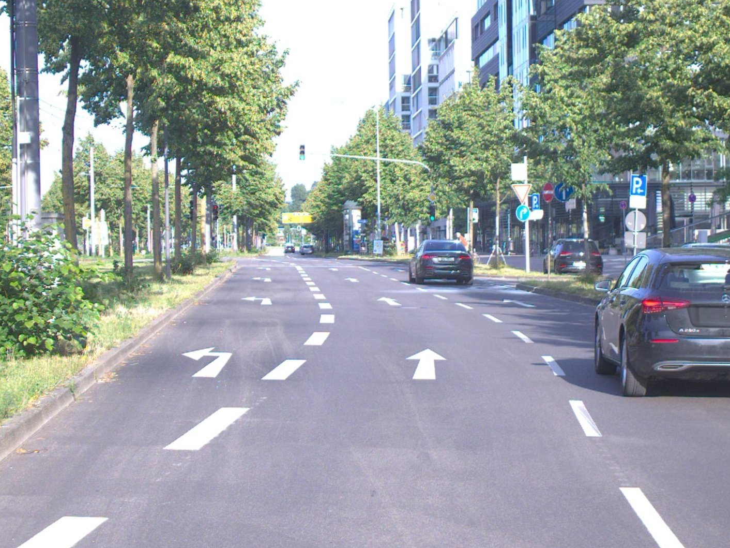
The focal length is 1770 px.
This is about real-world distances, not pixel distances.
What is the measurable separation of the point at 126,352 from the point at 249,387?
3.44 m

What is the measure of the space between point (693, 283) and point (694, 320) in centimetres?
35

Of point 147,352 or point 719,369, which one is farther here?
point 147,352

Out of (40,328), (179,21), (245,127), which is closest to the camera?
(40,328)

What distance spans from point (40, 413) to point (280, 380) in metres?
5.26

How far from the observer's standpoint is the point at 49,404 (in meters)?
14.0

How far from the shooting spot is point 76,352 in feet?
66.0

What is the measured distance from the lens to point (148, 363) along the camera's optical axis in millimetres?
20951

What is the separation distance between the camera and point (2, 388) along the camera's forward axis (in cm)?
1461

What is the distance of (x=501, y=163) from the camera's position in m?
68.8

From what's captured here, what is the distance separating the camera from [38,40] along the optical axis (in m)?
23.9

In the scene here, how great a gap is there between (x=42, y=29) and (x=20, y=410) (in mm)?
11605

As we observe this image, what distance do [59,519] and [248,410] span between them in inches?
242

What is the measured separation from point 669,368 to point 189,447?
5.13 m

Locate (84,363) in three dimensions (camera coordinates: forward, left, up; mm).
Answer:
(18344, 2919, -922)

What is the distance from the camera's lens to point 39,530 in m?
9.30

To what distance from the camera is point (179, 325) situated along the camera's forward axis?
29075mm

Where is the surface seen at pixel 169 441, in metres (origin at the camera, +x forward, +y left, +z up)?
(13.27, 1.47, -1.25)

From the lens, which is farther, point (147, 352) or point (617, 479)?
point (147, 352)

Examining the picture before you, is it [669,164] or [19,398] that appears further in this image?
[669,164]

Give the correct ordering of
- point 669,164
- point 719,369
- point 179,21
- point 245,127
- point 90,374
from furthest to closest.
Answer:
point 245,127 → point 669,164 → point 179,21 → point 90,374 → point 719,369

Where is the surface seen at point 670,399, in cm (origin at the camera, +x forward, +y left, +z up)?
(1715, -294, -120)

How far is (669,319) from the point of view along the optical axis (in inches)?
637
